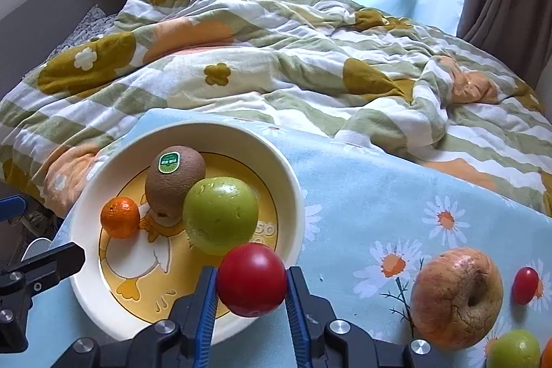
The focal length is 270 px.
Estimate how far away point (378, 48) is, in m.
0.67
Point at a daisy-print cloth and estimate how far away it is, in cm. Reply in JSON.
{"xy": [373, 197], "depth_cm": 22.5}
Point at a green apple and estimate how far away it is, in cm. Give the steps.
Position in the image: (221, 215)
Opposite edges: (182, 216), (258, 216)
Size in the image = 258 - 182 = 76 px
Actual size ~ 5.1 cm
Distance = focal length * actual size / size in the image = 270 * 5.1 / 76 = 18.1 cm
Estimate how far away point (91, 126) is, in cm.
59.6
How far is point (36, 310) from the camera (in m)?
0.20
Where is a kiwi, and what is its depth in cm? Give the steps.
Position in the image: (174, 181)
Opposite edges: (153, 210), (191, 148)
Size in the image = sqrt((191 - 153)**2 + (210 - 148)**2) = 73 px
Actual size ~ 6.1 cm
Distance = focal length * actual size / size in the image = 270 * 6.1 / 73 = 22.6 cm
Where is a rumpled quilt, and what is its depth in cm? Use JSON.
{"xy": [293, 55], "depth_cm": 59.0}
